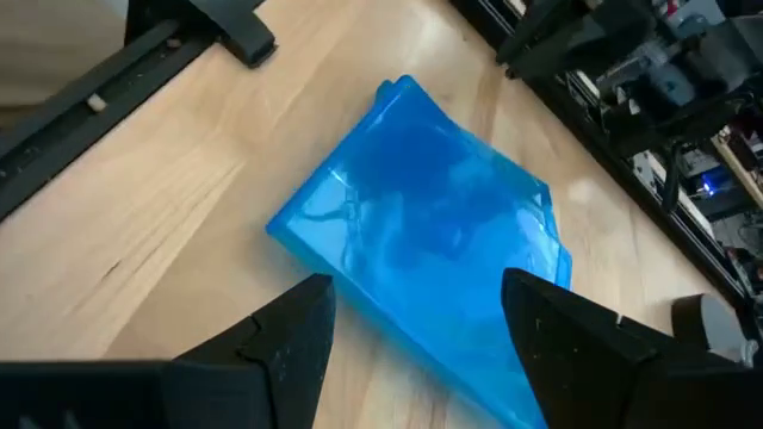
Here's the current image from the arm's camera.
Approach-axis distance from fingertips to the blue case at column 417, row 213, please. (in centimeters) Estimated 8.4 cm.
